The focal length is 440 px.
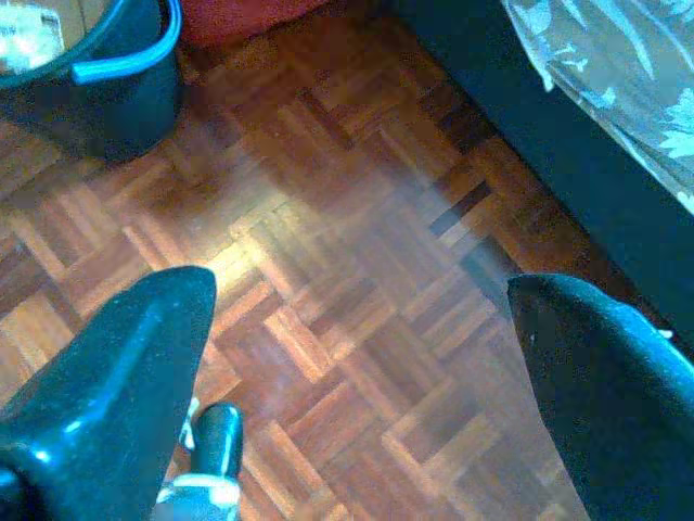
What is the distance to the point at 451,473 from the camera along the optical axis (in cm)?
66.1

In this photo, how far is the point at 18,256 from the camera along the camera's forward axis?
0.636m

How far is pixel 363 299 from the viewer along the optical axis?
67.7 cm

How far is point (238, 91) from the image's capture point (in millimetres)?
696

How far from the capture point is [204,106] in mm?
687

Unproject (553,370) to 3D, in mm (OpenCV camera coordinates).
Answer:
(40, 22, 84)

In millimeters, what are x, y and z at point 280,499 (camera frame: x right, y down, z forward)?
(-98, 353, 629)

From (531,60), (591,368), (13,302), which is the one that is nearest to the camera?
(591,368)

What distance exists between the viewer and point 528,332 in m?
0.094

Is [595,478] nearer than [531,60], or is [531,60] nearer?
[595,478]

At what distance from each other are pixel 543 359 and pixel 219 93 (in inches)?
27.97

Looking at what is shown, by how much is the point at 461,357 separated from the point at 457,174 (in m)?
0.298

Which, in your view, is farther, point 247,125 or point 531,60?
point 247,125

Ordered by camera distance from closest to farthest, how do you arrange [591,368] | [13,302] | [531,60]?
[591,368], [531,60], [13,302]

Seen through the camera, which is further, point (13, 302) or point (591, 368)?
point (13, 302)

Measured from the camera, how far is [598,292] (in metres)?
0.080

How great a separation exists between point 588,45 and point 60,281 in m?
0.741

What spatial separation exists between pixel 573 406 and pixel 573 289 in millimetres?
21

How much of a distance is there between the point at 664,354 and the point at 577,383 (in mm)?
16

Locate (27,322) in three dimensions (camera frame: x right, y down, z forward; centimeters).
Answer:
(-47.0, 9.6, 63.1)

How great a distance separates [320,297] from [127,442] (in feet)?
2.000

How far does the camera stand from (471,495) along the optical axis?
66.3cm

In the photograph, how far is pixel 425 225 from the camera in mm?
702
